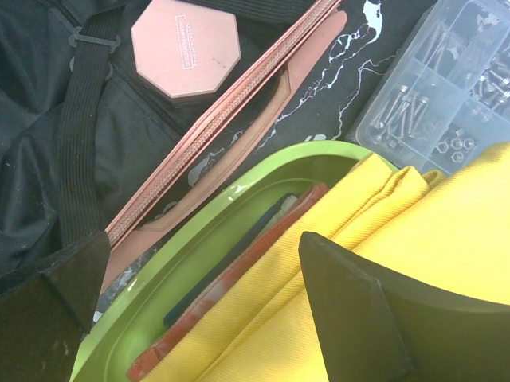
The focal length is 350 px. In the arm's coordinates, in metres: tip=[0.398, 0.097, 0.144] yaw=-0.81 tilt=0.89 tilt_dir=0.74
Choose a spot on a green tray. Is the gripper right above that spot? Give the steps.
Green tray: pixel (313, 162)
Where the gripper would land: (201, 230)
Gap right in the image ≈ 0.068 m
Gap up in the image ≈ 0.038 m
Image right, in the arm's axes = (cos(yaw), sin(yaw)) = (cos(-0.81), sin(-0.81)) = (0.689, -0.724)
Image up, in the arm's axes = (-sin(yaw), cos(yaw)) = (0.724, 0.689)
Move = gap right · image right + gap up · image up = 0.068 · (0.689, -0.724) + 0.038 · (0.724, 0.689) = (0.074, -0.023) m
New position = tip + move = (0.398, 0.097) + (0.074, -0.023) = (0.472, 0.074) m
Length of the move = √(0.074² + (-0.023)²) = 0.077 m
Lined up (within 0.02 m)? 0.077 ≥ 0.02, so no
